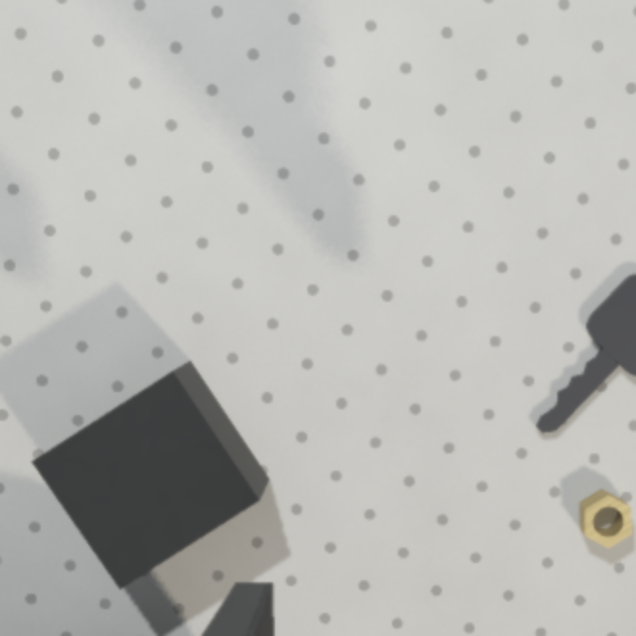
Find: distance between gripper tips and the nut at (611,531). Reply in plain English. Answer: Roughly 8.5 centimetres.
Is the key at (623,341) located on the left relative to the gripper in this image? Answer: Nope.
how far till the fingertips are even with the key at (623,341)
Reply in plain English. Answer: 7.2 centimetres or so.
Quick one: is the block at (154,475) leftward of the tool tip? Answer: Yep.
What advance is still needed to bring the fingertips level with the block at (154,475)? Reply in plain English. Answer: Around 5.0 centimetres to go.
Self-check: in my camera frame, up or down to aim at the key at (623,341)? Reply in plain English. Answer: Head up to aim at the key at (623,341).
